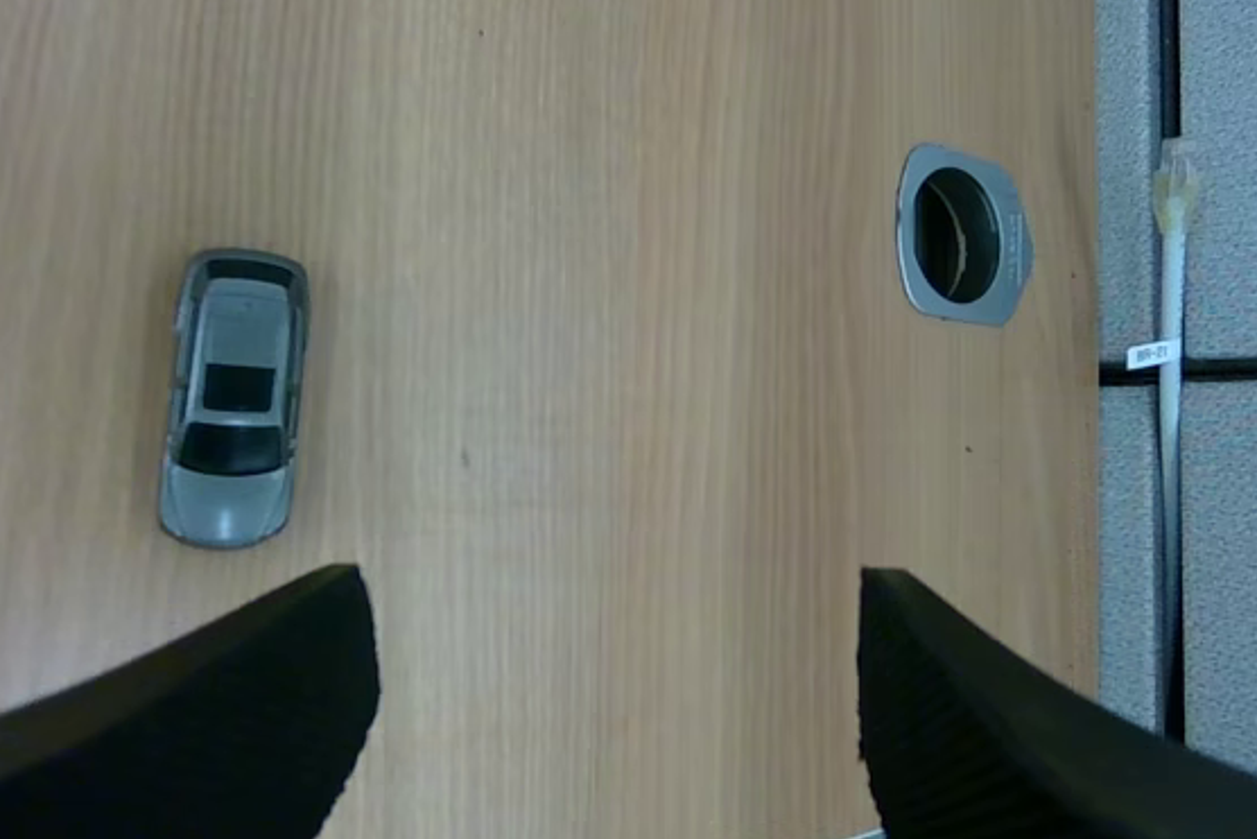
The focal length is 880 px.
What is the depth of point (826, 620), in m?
0.32
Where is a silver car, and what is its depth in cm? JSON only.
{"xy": [231, 392], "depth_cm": 19.1}
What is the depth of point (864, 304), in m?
0.33
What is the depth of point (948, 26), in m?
0.37
